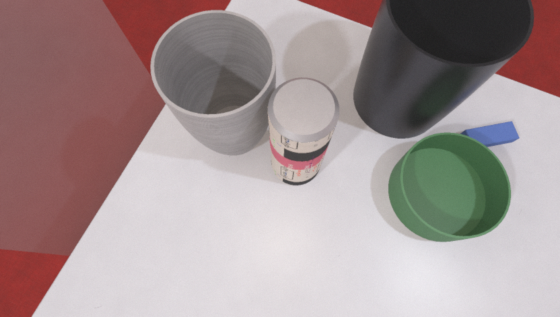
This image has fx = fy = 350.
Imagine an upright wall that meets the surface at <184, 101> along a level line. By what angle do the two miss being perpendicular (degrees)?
83
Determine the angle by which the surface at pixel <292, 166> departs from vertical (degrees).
0
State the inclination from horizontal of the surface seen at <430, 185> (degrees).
0
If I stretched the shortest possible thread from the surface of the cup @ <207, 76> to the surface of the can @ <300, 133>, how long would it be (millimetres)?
4
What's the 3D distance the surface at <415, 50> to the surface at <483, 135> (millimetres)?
180
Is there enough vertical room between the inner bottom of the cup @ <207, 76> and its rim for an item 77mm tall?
Yes.
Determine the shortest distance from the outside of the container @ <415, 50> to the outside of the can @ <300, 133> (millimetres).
61
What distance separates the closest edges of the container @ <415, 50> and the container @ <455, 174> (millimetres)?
11
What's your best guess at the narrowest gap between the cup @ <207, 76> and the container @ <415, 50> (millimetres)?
88
